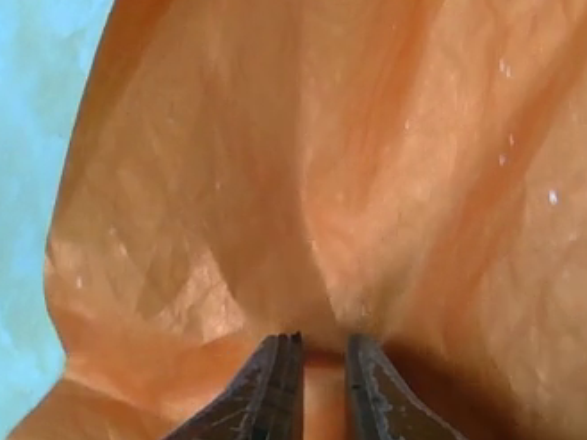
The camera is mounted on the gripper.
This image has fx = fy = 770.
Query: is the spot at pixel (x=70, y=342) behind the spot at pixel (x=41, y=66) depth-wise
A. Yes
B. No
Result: B
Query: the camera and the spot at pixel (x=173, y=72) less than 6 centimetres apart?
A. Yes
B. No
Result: B
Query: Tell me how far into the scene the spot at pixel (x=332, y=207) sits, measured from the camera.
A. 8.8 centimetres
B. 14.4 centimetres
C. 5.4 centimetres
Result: B
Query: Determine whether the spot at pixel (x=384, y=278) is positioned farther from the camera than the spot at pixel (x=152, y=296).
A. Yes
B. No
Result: B
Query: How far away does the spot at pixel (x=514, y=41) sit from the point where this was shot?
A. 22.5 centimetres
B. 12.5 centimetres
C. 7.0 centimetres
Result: B
